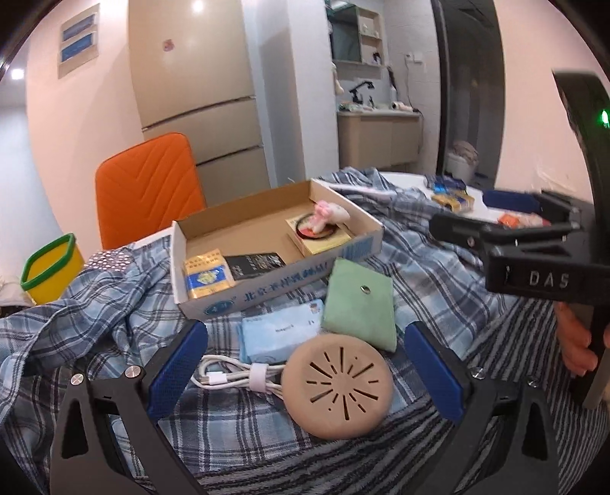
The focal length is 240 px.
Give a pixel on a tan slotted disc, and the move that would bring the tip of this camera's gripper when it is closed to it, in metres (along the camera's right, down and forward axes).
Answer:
[337, 385], offset (0.023, 0.053, 0.007)

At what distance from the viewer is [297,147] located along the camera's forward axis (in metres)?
1.241

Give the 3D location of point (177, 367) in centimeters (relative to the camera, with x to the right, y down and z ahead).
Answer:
(-4.9, 4.4, 7.4)

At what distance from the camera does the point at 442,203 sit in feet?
1.142

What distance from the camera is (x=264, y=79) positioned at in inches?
47.84

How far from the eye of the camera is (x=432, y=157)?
1.667m

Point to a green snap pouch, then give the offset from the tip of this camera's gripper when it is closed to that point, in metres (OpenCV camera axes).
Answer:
[360, 305], offset (0.050, 0.009, 0.065)

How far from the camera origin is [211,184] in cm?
98.2

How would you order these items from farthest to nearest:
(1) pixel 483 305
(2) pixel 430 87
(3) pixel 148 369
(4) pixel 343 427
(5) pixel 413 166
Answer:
(5) pixel 413 166, (2) pixel 430 87, (1) pixel 483 305, (4) pixel 343 427, (3) pixel 148 369

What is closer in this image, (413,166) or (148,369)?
(148,369)

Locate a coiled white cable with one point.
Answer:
[229, 377]

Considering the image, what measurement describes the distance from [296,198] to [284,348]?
0.281 metres

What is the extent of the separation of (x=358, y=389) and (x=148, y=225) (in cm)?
64.7

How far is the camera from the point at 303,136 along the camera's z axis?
1.157 m

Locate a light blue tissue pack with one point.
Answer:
(278,335)

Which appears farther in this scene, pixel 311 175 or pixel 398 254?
pixel 311 175

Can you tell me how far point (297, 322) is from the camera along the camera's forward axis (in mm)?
188

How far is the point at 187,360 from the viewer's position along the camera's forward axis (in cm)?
8.3

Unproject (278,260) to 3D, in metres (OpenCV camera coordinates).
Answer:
(-0.028, 0.007, 0.257)

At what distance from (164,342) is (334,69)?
143.6cm

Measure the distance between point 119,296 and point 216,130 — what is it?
877mm
